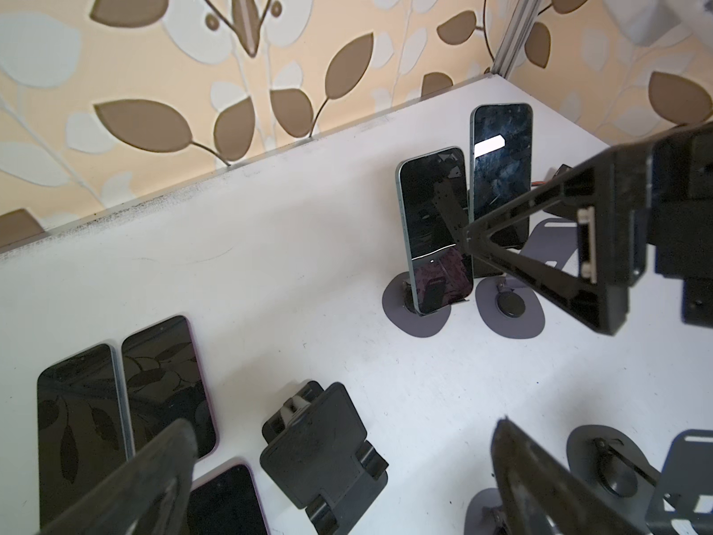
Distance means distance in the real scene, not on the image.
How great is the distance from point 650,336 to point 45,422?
671 mm

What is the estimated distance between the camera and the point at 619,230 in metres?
0.121

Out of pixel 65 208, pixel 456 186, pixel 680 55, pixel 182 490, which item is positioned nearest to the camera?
pixel 182 490

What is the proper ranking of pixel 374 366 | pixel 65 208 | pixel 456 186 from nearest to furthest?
pixel 456 186 < pixel 374 366 < pixel 65 208

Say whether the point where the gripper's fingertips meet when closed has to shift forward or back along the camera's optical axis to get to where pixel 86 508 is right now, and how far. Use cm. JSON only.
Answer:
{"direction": "back", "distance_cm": 3.6}

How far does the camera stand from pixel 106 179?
41.4cm

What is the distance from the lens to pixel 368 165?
1.677 feet

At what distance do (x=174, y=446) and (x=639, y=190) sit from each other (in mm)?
174

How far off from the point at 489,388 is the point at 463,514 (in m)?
0.114

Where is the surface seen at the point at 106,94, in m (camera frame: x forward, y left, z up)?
(0.354, 0.310, 0.200)

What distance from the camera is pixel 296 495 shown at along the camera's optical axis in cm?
20.6

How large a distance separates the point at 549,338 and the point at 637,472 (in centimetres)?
13.2

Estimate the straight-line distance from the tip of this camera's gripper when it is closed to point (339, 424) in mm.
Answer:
132

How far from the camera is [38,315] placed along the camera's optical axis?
1.106ft

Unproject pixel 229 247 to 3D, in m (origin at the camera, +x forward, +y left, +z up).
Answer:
(0.405, 0.176, 0.026)

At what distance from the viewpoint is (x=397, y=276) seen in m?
0.399

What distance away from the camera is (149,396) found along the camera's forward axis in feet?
0.972

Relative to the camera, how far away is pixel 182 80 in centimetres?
39.0

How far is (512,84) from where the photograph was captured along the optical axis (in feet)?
2.244

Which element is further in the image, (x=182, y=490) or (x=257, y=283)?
(x=257, y=283)

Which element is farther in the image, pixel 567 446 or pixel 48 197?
pixel 48 197

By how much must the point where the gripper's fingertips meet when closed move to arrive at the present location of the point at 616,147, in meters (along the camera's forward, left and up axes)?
(0.022, -0.103, 0.093)

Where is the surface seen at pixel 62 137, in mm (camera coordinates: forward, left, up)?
(357, 369, 152)

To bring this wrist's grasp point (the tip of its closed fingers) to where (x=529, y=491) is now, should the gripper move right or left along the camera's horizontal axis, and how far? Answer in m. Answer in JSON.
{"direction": "right", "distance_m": 0.048}

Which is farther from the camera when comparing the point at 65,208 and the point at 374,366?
the point at 65,208

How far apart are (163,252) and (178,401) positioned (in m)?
0.193

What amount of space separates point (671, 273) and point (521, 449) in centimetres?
10.1
